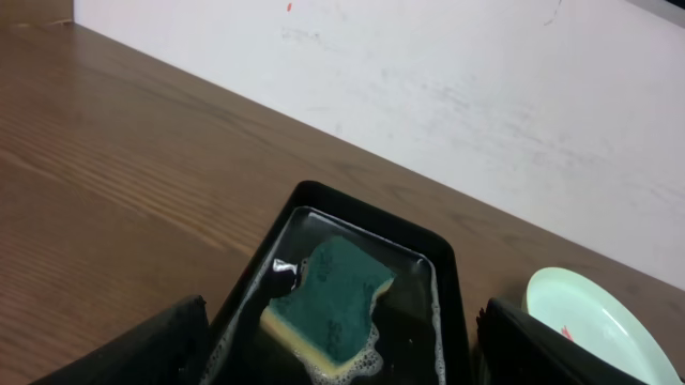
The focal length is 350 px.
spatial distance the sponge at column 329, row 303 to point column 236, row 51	451 mm
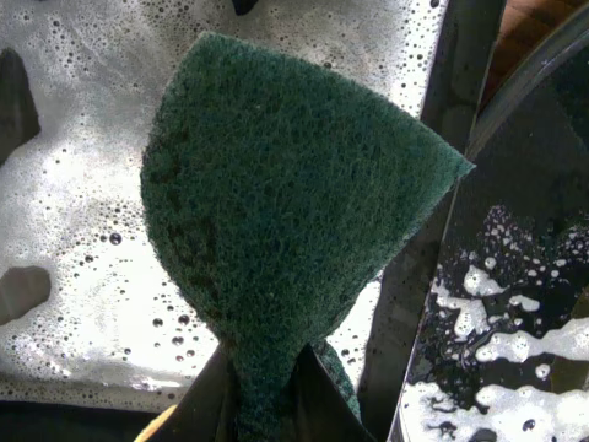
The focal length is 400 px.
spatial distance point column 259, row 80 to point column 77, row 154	111 mm
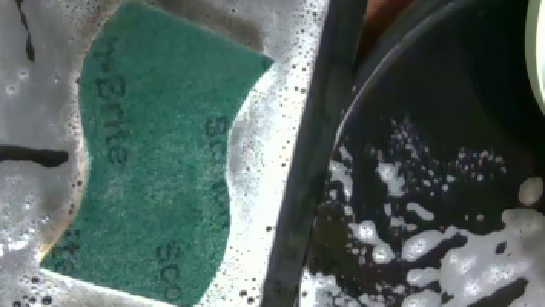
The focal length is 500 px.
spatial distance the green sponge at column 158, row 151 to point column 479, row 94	184 mm
